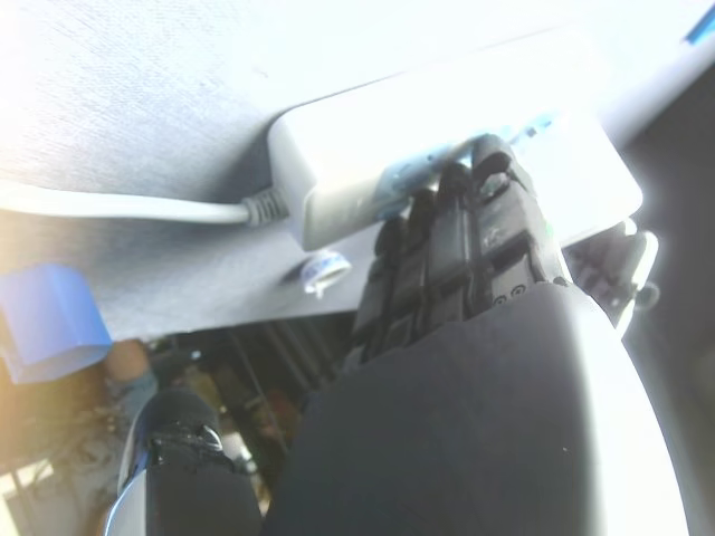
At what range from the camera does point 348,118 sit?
0.14m

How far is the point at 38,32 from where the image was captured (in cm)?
7.2

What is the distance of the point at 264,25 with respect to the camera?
99mm

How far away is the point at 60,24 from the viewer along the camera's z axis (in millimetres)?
73

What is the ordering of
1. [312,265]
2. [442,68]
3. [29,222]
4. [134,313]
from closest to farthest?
[29,222] < [442,68] < [134,313] < [312,265]

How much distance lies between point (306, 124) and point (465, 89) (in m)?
0.07

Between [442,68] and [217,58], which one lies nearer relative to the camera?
[217,58]

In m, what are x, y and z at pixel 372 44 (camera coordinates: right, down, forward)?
(-0.003, -0.083, 0.126)

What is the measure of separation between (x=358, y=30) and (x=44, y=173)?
0.336 ft

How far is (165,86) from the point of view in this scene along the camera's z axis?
3.92 inches

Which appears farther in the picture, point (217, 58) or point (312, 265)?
point (312, 265)

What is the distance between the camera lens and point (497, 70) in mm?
159

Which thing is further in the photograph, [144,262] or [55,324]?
[144,262]

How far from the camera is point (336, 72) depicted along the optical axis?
0.424ft

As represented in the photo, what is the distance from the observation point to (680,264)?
2.247ft

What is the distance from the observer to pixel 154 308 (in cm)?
22.1

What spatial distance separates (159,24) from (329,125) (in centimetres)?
5.8

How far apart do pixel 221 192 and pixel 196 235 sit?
0.106ft

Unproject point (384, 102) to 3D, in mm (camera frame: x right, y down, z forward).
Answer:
(1, -70, 141)

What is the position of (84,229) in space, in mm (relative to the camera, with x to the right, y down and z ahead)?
(-106, -20, 129)

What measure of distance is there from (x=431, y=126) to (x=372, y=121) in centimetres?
2.3

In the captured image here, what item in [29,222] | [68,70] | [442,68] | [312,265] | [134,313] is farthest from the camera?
[312,265]

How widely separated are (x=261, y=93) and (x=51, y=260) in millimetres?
99
